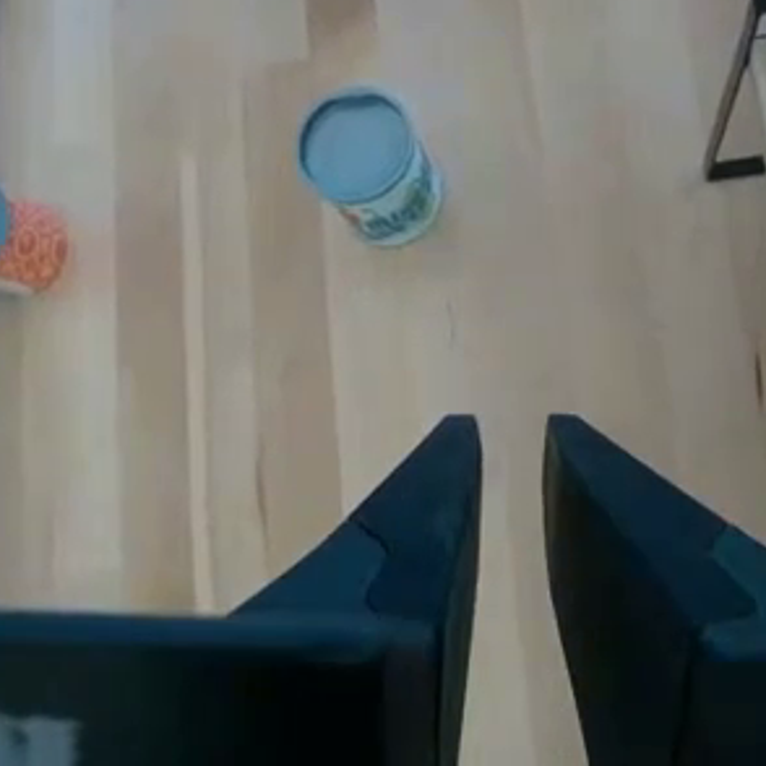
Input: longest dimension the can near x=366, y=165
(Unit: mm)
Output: About 96 mm
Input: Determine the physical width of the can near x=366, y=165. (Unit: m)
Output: About 0.059 m
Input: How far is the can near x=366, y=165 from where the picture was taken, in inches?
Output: About 17.5 in
